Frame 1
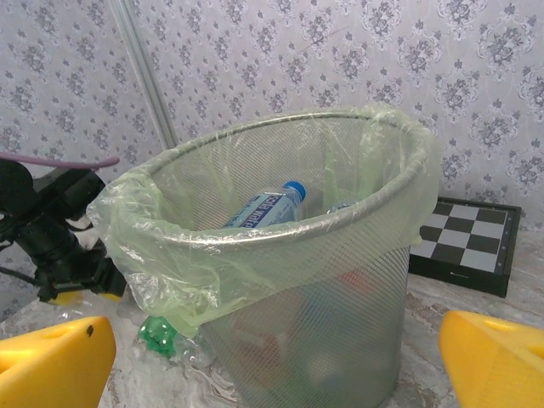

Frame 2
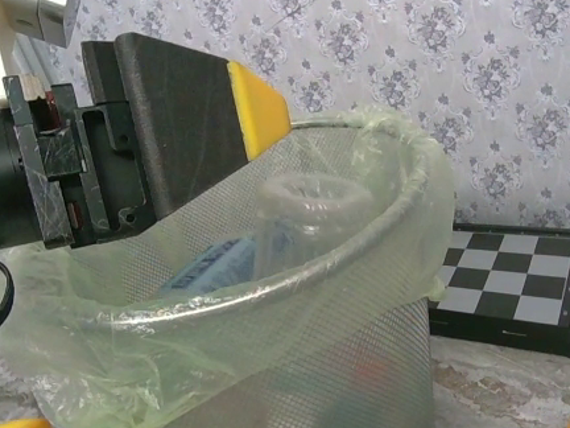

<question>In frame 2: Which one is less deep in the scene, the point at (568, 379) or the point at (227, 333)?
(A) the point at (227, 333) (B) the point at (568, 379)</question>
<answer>A</answer>
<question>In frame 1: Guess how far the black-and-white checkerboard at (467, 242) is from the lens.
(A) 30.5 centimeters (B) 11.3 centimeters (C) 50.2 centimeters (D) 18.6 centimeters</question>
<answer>C</answer>
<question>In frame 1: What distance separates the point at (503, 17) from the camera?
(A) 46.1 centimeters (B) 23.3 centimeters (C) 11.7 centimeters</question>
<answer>A</answer>
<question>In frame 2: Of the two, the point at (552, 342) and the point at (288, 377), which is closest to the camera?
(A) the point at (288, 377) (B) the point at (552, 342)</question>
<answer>A</answer>
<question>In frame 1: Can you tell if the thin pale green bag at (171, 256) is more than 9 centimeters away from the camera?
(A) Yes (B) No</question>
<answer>A</answer>
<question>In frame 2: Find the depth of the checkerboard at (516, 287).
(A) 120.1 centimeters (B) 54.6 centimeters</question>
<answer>B</answer>
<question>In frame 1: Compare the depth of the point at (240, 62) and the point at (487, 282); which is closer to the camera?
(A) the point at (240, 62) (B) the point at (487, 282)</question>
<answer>B</answer>
